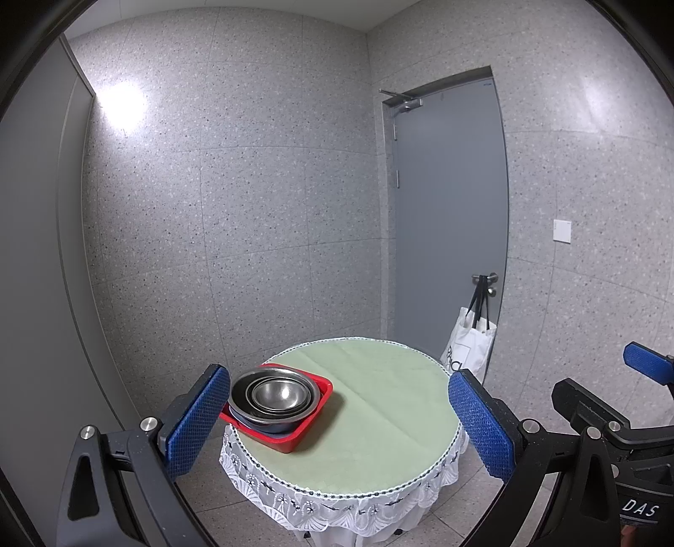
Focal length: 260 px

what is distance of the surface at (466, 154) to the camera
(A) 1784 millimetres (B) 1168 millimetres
B
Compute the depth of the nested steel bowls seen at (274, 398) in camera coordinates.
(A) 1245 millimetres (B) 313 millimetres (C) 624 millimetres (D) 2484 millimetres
C
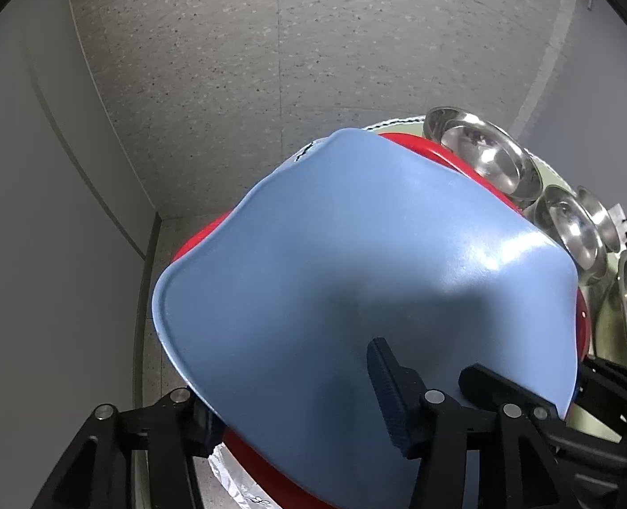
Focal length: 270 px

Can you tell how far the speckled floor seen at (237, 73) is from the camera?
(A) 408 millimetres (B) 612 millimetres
B
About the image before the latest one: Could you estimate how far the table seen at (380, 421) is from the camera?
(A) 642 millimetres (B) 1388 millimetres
A
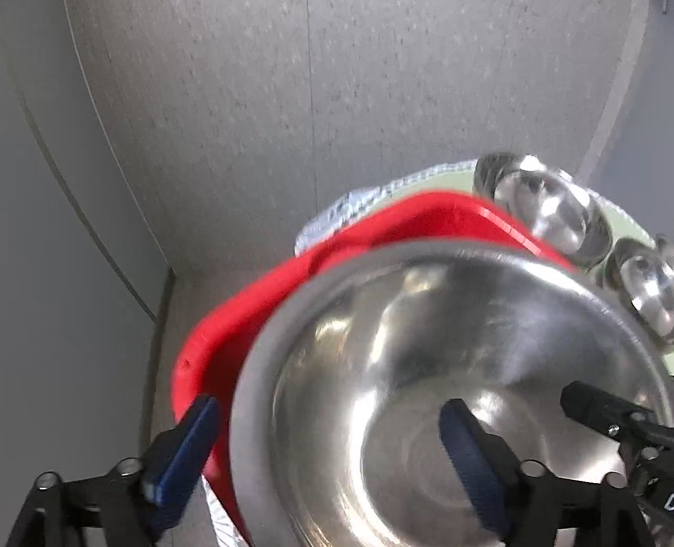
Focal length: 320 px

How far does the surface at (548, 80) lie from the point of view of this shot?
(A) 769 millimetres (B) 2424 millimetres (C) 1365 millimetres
A
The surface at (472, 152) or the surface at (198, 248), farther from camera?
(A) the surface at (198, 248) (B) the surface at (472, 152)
A
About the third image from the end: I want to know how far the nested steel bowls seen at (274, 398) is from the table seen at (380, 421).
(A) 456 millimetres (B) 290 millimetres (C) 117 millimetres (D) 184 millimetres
B
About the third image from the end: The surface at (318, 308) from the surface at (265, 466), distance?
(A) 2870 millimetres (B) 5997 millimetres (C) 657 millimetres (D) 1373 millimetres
D
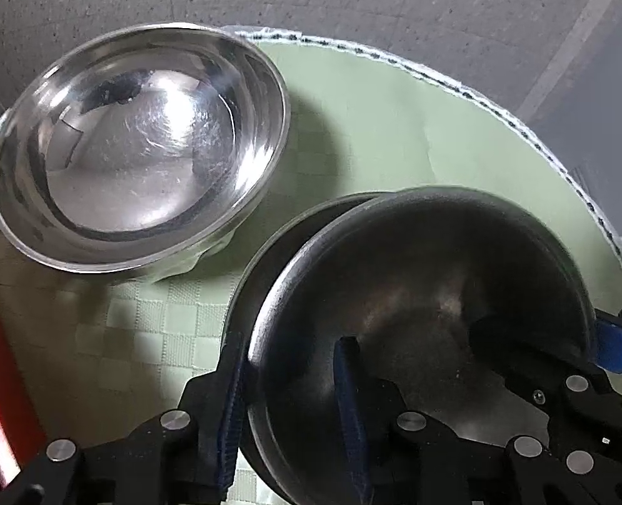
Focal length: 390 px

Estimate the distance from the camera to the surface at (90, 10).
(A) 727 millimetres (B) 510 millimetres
A
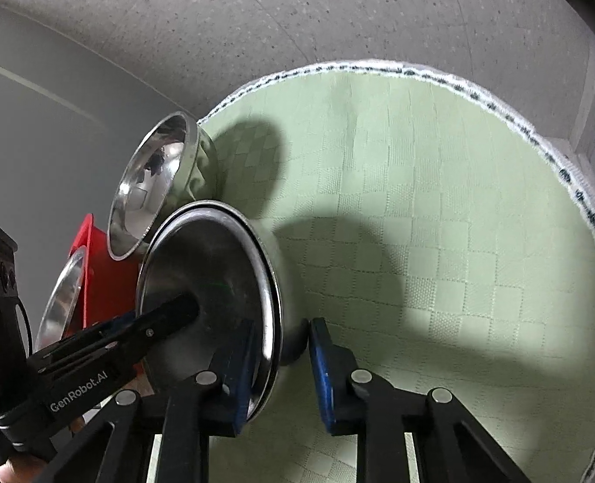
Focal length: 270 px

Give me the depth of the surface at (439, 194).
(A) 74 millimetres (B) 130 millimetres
B
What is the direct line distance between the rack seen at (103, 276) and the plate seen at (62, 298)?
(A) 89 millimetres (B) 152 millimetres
B
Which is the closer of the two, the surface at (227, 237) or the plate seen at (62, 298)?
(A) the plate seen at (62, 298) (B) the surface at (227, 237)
B
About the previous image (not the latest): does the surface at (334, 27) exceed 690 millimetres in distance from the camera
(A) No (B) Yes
B
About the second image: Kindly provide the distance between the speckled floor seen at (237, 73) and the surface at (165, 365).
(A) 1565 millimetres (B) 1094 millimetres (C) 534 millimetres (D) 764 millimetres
B
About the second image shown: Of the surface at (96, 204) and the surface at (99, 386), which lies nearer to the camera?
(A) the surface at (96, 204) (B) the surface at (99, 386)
B
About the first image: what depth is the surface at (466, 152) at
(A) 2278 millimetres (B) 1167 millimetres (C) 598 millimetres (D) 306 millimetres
B
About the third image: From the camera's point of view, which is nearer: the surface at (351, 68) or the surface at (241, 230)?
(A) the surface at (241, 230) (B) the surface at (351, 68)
B
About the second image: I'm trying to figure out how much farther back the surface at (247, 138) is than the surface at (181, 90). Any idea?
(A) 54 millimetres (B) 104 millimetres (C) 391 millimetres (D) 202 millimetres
D
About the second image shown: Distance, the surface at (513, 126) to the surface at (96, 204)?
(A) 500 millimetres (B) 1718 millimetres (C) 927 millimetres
B
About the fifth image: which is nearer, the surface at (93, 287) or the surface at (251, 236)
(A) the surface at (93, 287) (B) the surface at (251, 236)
B
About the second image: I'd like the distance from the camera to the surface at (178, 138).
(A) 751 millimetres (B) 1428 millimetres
A
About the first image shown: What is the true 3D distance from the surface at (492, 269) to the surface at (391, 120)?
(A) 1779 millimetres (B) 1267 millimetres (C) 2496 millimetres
B
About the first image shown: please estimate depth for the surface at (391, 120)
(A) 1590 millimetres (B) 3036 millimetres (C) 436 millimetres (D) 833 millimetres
A
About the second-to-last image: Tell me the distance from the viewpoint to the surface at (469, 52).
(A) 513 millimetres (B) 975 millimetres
B
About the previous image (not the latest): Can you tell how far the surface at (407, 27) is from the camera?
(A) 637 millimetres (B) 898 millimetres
B
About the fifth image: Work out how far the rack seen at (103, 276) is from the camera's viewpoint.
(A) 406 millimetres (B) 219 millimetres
B
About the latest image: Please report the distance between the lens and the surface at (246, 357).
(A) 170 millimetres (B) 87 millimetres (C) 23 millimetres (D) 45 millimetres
B
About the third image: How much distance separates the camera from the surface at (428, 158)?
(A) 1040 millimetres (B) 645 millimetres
A
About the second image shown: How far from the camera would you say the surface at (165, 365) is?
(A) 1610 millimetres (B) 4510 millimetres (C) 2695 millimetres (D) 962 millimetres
D
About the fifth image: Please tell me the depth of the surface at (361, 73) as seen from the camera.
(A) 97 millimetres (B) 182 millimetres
B
